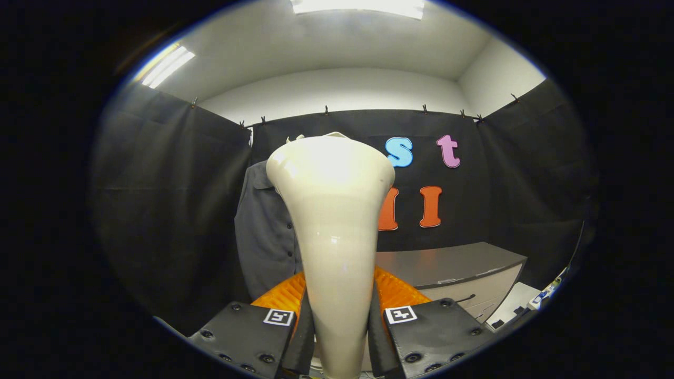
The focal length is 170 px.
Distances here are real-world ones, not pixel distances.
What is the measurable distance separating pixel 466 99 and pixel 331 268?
277.2 centimetres

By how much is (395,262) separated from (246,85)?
3.184 meters

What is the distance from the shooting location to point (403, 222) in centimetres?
107.8

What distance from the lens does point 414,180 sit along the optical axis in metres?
1.095

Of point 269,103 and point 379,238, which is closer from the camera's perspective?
point 379,238

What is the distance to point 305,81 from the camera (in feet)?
5.803

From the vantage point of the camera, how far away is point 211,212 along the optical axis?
32.22 inches

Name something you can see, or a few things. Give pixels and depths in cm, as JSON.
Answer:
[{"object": "grey cabinet", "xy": [453, 266], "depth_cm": 43.4}, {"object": "dark grey button-up shirt", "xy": [266, 231], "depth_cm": 47.2}, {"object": "cream garment steamer", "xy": [334, 221], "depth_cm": 9.3}]

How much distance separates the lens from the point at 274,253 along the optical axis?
45.7 centimetres

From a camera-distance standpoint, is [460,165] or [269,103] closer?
[460,165]

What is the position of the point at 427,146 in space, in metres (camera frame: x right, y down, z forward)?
(0.625, -0.423, 1.102)

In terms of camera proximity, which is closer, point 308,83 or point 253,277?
point 253,277

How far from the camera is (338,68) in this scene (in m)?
1.774

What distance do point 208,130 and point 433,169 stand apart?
1.632 meters

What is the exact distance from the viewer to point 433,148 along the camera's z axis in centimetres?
109.8

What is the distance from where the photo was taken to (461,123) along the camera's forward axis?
1.091 m

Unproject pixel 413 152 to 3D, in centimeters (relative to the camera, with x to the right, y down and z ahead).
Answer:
(49.9, -35.3, 111.0)

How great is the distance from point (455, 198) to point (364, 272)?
1.240 meters
